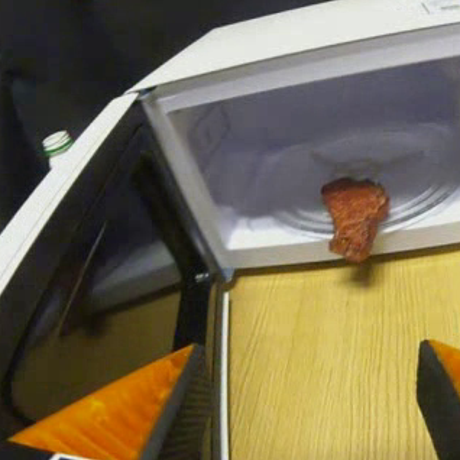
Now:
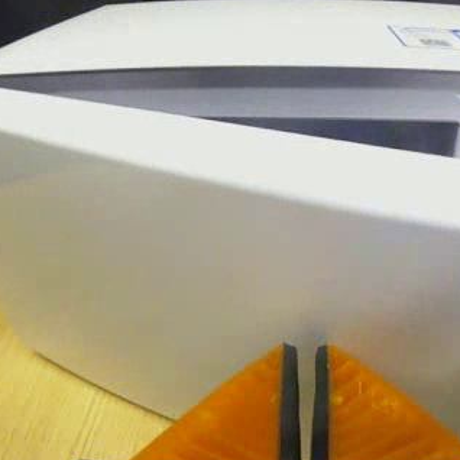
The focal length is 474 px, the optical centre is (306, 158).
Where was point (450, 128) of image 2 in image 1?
out of view
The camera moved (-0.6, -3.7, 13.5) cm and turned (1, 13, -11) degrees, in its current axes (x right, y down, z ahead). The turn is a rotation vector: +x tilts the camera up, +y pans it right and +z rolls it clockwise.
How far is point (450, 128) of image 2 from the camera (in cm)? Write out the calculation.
In image 1: out of view, so can't triangulate
Depth by eye ≈ 22.3 cm
